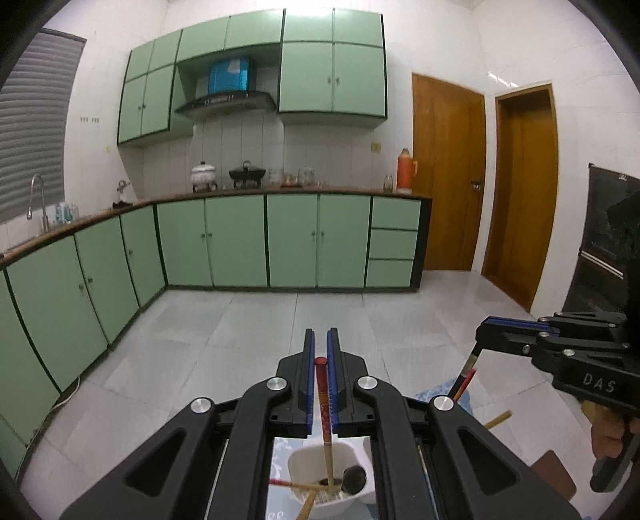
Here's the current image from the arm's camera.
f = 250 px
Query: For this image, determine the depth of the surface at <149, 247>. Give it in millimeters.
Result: about 1552 millimeters
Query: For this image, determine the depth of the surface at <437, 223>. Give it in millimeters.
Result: about 2230 millimeters
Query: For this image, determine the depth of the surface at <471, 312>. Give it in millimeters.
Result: about 1612 millimeters
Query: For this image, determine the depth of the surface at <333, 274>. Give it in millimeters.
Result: about 1826 millimeters
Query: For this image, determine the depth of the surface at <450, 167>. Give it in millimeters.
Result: about 2012 millimeters
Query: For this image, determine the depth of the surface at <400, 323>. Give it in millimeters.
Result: about 1523 millimeters
